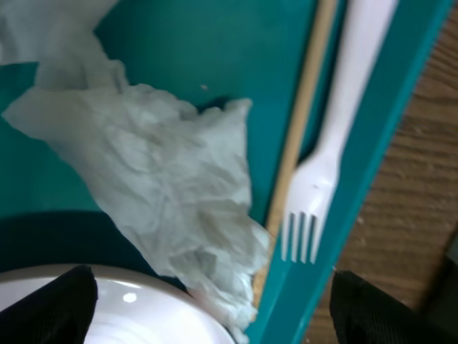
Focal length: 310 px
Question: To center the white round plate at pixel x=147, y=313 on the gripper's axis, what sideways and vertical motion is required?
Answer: The gripper should go 3.3 cm to the left and 6.1 cm down.

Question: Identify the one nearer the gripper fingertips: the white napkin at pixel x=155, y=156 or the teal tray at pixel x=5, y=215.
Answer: Closer one's the white napkin.

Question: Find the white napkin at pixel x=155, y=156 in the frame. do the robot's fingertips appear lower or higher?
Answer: The robot's fingertips are lower in the frame.

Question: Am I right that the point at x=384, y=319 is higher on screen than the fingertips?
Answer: No.

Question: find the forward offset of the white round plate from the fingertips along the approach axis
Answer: It's 3.8 cm.

